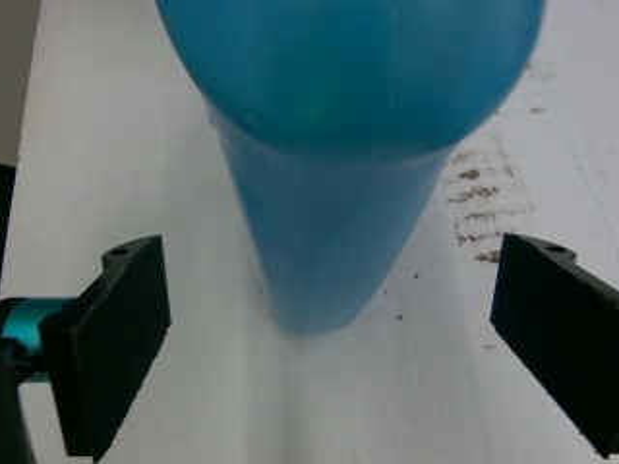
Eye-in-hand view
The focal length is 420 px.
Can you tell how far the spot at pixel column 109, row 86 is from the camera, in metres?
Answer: Looks like 0.236 m.
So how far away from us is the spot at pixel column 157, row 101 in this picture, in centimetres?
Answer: Close to 23.4 cm.
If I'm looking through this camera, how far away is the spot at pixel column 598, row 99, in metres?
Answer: The depth is 0.248 m.
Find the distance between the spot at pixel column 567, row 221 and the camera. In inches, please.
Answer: Roughly 8.6 in from the viewpoint.
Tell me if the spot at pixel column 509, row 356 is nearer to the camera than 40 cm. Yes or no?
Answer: yes
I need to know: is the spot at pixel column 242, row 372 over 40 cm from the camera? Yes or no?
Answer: no
